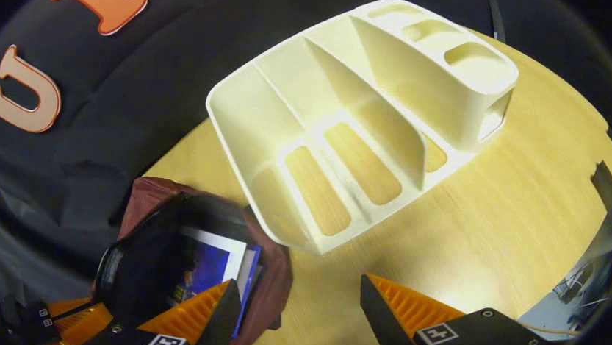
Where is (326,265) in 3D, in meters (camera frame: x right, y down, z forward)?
(0.029, 0.140, 0.293)

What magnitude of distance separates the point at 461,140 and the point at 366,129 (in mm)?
154

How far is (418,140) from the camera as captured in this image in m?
0.203

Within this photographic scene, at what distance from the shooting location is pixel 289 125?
1.256 ft

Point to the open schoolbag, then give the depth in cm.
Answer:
(265, 282), 28.7 cm

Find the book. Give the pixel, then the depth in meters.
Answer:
(214, 264), 0.285 meters

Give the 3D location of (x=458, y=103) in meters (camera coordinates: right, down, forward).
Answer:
(0.171, -0.090, 0.215)

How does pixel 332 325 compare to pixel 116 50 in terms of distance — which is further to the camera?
pixel 116 50

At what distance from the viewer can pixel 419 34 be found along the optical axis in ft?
0.755

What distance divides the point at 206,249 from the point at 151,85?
44.4 centimetres

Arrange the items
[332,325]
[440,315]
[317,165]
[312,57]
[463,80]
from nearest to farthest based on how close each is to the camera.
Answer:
[440,315], [463,80], [332,325], [312,57], [317,165]

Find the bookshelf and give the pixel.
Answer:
[361, 121]

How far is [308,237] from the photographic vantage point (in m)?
0.314

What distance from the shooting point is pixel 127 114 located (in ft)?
1.524

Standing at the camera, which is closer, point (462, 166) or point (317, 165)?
point (462, 166)

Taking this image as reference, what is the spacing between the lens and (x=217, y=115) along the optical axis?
0.962 feet

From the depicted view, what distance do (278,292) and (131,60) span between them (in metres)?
0.576

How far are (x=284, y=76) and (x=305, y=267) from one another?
1.001ft

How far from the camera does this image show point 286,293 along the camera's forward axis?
0.287 meters

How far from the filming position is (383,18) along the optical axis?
0.825 feet
